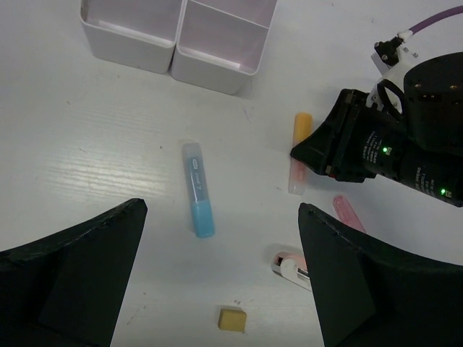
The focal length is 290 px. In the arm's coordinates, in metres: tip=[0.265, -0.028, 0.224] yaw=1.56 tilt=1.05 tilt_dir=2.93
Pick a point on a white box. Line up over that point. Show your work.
White box: pixel (224, 32)
Spot straight below the gripper: (170, 210)
Error right in the picture: about 0.045 m
Error up in the picture: about 0.202 m
Picture right, in the arm's axes = (cos(yaw), sin(yaw)) = (cos(1.56), sin(1.56)) = (0.011, 1.000)
Picture up, in the arm's axes = (-sin(yaw), cos(yaw)) = (-1.000, 0.011)
Move = error right * picture right + error up * picture up = 0.045 * (0.011, 1.000) + 0.202 * (-1.000, 0.011) = (-0.202, 0.047) m
Target = tip + move = (0.265, -0.028) + (-0.202, 0.047) = (0.063, 0.019) m
Distance to move = sqrt((-0.202)^2 + 0.047^2) = 0.207 m
Already lined up (within 0.02 m)? 0.207 >= 0.02, so no
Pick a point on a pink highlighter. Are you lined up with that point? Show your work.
Pink highlighter: pixel (344, 211)
Spot straight below the gripper: (170, 210)
Error right in the picture: about 0.254 m
Error up in the picture: about 0.002 m
Picture right, in the arm's axes = (cos(yaw), sin(yaw)) = (cos(1.56), sin(1.56)) = (0.011, 1.000)
Picture up, in the arm's axes = (-sin(yaw), cos(yaw)) = (-1.000, 0.011)
Move = error right * picture right + error up * picture up = 0.254 * (0.011, 1.000) + 0.002 * (-1.000, 0.011) = (0.001, 0.254) m
Target = tip + move = (0.265, -0.028) + (0.001, 0.254) = (0.266, 0.226) m
Distance to move = sqrt(0.001^2 + 0.254^2) = 0.254 m
Lined up (within 0.02 m)? 0.254 >= 0.02, so no
